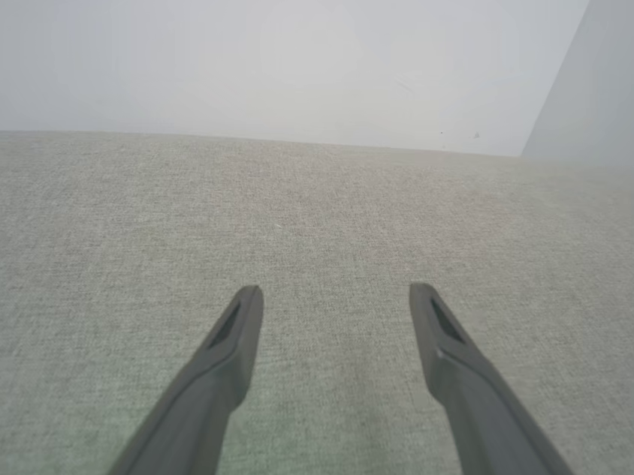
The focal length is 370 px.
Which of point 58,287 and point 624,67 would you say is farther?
point 624,67

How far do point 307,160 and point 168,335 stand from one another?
7.48 inches

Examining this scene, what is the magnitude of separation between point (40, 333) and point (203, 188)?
127 mm

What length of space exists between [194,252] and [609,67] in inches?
25.56

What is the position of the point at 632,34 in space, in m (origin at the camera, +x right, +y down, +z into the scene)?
(0.447, -0.289, 0.465)

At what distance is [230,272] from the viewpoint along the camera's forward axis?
0.622ft

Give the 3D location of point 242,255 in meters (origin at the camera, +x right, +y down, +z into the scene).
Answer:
(-0.040, 0.009, 0.200)

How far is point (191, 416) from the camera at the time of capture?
2.62 inches

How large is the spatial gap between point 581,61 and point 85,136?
2.250 feet

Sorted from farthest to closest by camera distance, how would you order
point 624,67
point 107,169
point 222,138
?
1. point 624,67
2. point 222,138
3. point 107,169

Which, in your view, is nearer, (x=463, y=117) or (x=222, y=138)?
(x=222, y=138)

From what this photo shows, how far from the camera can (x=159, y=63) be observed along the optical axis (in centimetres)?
46.8

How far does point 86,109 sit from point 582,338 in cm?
57.3

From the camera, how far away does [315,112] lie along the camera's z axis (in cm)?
54.1

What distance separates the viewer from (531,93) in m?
0.582

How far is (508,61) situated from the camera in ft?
1.782

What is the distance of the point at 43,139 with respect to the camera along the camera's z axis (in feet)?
1.017

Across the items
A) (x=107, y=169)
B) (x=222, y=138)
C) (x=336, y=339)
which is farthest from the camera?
(x=222, y=138)

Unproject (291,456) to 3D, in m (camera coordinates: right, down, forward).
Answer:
(-0.009, 0.076, 0.127)

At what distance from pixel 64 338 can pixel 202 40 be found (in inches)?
16.75

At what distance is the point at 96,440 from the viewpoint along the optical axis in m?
0.127

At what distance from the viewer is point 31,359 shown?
0.147 m

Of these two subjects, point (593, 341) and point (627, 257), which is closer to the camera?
point (593, 341)
